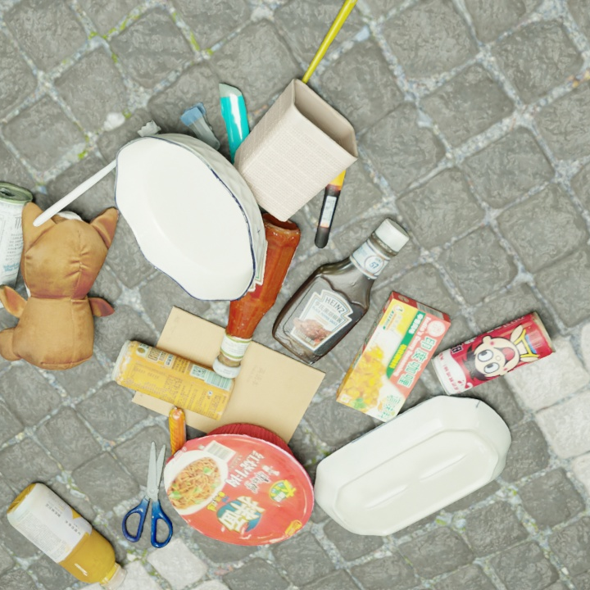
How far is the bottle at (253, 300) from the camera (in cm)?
89.5
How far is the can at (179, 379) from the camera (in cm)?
93.5
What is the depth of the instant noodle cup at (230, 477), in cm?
97.5
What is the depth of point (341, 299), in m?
0.864
